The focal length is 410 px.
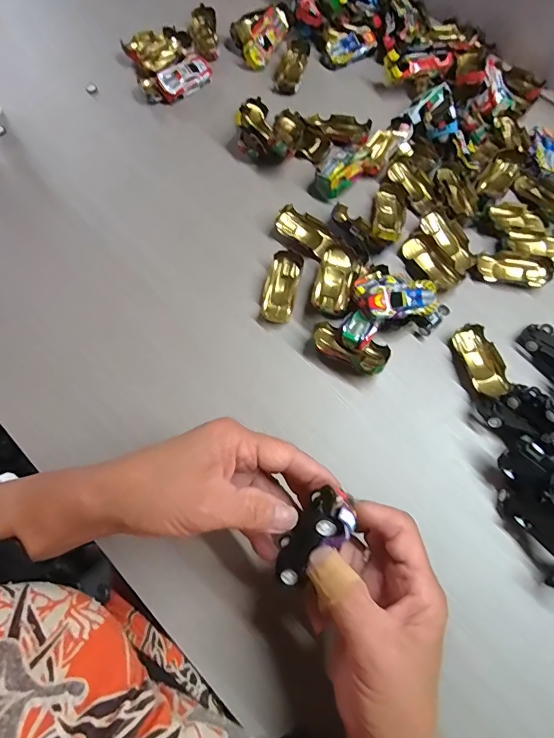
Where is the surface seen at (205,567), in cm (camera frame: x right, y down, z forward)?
(-5.2, 14.4, 30.0)

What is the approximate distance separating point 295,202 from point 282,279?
3.42 inches

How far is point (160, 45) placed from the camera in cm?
44.8

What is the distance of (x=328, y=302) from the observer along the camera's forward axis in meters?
0.353

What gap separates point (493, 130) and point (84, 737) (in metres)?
0.570

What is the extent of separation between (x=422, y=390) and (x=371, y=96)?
34.1 centimetres

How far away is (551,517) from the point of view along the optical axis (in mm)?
290

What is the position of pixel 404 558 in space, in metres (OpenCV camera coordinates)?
(0.071, 0.106, 0.231)

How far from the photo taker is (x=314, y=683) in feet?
0.898

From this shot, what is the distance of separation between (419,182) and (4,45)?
20.11 inches

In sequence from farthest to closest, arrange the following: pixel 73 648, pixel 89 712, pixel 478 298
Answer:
1. pixel 478 298
2. pixel 73 648
3. pixel 89 712

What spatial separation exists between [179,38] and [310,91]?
15.2 centimetres

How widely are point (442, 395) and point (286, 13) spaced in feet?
1.486

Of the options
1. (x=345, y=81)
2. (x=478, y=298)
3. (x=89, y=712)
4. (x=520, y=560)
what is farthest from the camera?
(x=345, y=81)

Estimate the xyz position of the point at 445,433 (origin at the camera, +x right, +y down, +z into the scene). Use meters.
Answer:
(0.137, 0.052, 0.336)

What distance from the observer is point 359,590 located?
21.6 cm

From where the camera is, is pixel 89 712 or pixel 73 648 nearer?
pixel 89 712

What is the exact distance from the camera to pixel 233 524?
0.218 metres

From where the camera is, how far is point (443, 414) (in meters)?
0.340

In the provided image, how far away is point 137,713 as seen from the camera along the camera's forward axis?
0.631ft

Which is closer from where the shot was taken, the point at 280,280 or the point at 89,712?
the point at 89,712

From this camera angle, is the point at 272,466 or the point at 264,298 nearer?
the point at 272,466

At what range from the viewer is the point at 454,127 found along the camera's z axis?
15.49 inches
